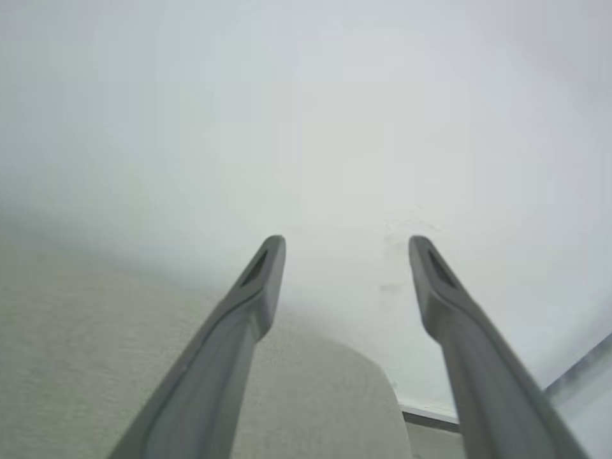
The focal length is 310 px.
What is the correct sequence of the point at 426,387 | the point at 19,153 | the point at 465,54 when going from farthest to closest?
the point at 426,387
the point at 19,153
the point at 465,54

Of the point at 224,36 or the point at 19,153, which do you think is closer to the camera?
the point at 224,36

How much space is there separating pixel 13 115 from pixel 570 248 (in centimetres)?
90.8

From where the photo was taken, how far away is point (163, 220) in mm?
534

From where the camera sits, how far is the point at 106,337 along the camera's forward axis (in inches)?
12.80

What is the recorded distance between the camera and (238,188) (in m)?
0.501

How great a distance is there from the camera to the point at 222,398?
65 mm

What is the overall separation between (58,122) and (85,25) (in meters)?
0.142

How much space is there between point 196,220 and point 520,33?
1.782ft

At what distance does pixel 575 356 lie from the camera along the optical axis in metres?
0.613

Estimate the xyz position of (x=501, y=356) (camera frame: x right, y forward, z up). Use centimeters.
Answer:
(4.2, 6.3, -2.8)

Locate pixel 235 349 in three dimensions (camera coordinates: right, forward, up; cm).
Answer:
(-1.6, 7.4, -2.8)

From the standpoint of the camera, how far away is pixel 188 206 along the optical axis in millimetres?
520

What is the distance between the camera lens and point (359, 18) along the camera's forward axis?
0.387 metres

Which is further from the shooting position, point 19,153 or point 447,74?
point 19,153

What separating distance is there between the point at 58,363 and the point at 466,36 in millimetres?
572

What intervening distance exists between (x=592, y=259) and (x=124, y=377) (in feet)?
2.341

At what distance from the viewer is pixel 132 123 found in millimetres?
468

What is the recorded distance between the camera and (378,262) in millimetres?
542

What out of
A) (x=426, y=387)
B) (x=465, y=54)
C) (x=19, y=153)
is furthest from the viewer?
(x=426, y=387)

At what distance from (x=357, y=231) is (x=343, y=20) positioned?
30.1cm

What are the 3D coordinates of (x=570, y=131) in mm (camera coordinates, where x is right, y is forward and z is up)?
(392, 413, 146)

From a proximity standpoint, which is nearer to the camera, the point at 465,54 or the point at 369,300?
the point at 465,54
